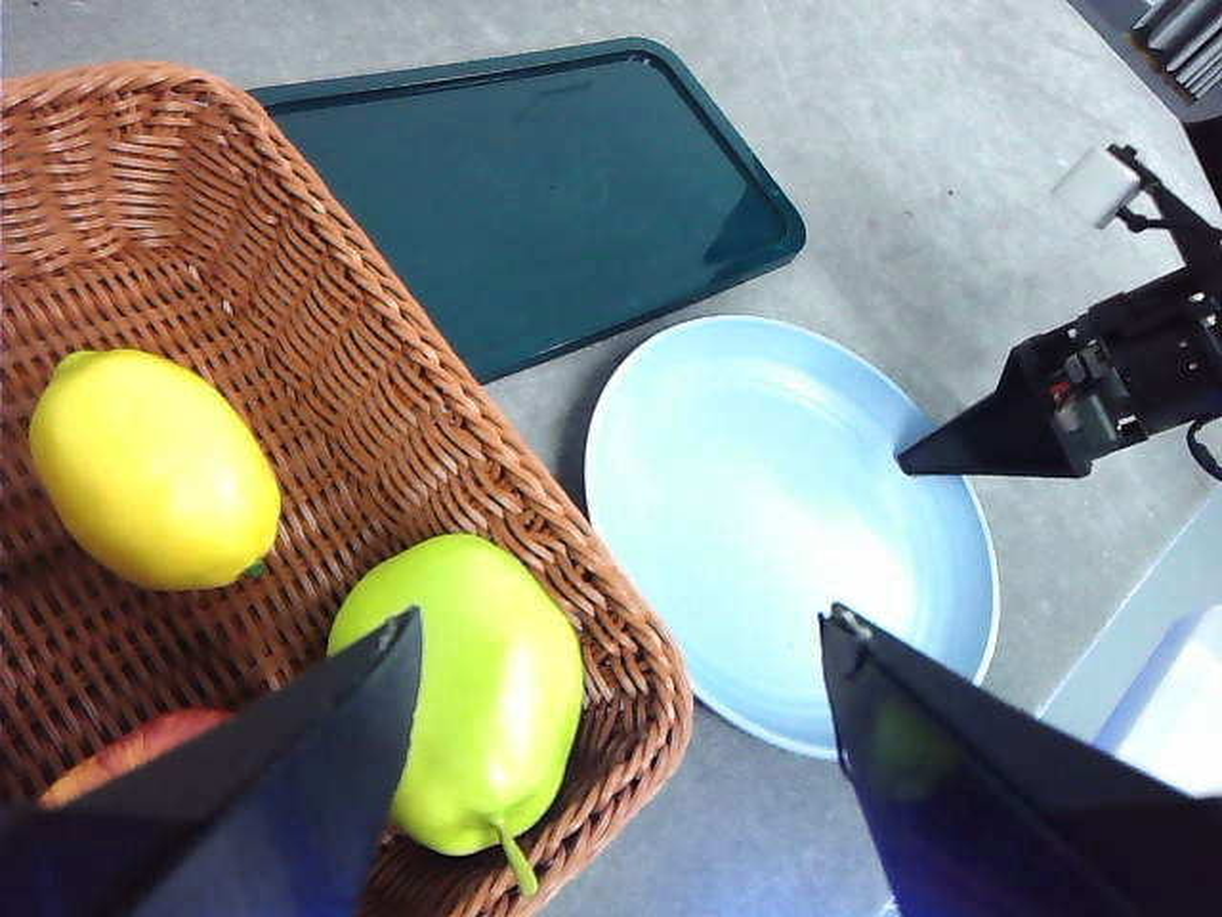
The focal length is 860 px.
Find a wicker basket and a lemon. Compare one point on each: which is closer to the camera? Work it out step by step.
Wicker basket: at (365, 365), depth ≈ 29.8 cm
Lemon: at (155, 469), depth ≈ 23.4 cm
Depths: 23.4 < 29.8
Closer: lemon
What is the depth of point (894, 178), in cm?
56.2
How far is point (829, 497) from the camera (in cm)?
40.9
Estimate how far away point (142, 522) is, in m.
0.232
